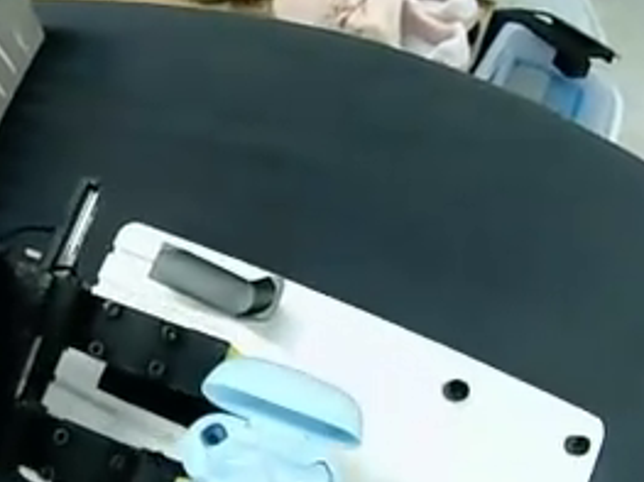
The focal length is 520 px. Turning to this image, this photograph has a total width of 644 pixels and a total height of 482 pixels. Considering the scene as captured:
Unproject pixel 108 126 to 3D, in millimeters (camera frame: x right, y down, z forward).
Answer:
(-134, -79, 311)

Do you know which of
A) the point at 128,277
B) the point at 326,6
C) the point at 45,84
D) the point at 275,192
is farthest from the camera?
the point at 326,6

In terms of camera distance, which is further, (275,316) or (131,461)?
(275,316)

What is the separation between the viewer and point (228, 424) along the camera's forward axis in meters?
0.144

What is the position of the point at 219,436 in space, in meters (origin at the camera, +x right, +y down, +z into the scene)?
(-0.030, 0.059, 0.145)

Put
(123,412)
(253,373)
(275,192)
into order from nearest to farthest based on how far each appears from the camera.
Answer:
(253,373) → (123,412) → (275,192)

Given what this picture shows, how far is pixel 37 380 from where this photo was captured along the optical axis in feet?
0.467

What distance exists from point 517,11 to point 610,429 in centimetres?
113.0

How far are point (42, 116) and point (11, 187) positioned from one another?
5.7 centimetres

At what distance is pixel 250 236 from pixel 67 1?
0.263 m

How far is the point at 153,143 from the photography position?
306 mm

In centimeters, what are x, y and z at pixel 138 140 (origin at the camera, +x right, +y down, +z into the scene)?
(-11.2, -6.6, 30.7)

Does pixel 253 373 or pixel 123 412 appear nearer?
pixel 253 373

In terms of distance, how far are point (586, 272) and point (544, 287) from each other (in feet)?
0.109

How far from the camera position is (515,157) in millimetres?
309

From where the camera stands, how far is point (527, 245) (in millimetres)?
290

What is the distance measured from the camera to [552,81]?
3.377 ft

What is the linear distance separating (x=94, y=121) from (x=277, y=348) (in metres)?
0.193

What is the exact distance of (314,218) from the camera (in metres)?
0.290

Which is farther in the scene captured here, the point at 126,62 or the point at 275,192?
the point at 126,62

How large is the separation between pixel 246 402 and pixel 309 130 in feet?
0.667

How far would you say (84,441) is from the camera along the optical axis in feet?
0.457

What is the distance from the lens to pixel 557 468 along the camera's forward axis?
24.1 centimetres
